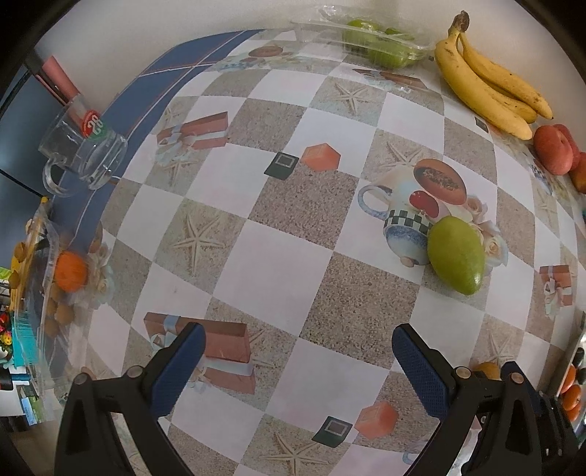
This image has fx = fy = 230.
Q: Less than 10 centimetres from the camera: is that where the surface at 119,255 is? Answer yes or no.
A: No
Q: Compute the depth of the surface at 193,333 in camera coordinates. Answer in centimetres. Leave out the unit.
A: 9.1
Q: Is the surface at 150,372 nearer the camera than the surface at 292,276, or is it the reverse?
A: surface at 150,372
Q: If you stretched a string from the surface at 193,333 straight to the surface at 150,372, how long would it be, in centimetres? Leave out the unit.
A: 3.1
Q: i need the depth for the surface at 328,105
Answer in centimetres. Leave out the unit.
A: 17.6
